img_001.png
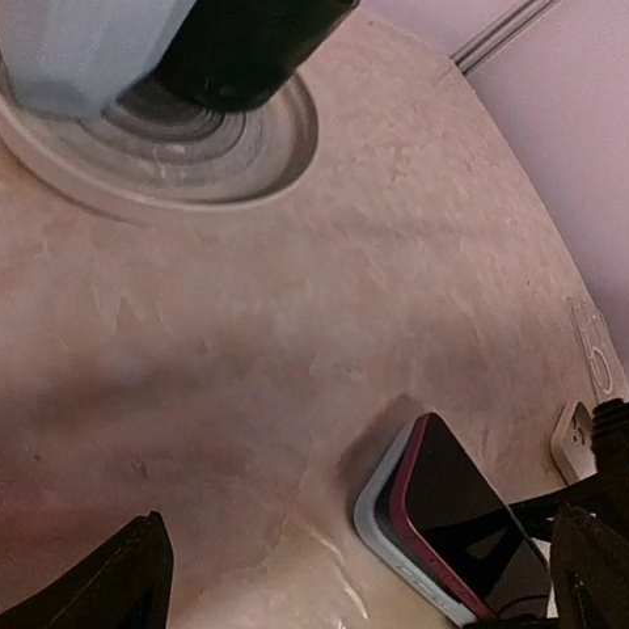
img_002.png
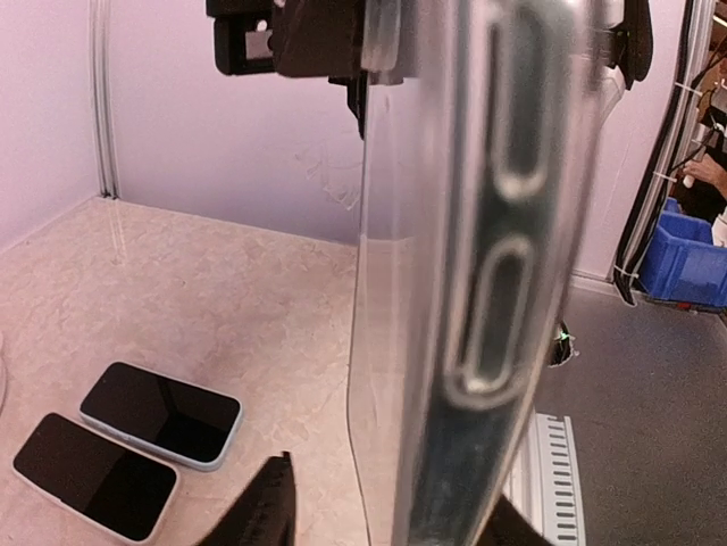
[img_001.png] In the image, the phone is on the right.
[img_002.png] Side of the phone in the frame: left.
